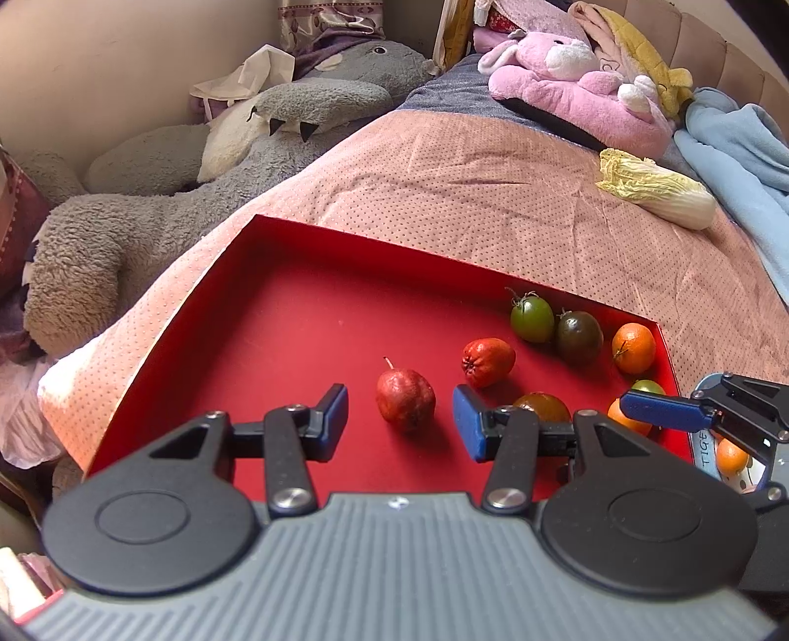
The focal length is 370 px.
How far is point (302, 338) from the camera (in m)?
0.223
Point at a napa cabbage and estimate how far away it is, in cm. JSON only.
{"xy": [656, 190], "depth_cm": 41.3}
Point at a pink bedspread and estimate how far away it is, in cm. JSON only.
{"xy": [469, 197], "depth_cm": 36.5}
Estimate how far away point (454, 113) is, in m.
0.535
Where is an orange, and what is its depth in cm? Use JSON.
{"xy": [634, 348], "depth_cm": 22.6}
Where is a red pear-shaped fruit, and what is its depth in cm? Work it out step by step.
Position in the image: (406, 401)
Edges: (376, 385), (433, 415)
Apparent size = sqrt((433 - 376)**2 + (415 - 385)**2) = 64 px
Actual size ~ 3.3 cm
Distance from the camera = focal length * actual size / apparent size = 370 * 3.3 / 64 = 19.1 cm
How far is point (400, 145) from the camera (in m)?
0.416
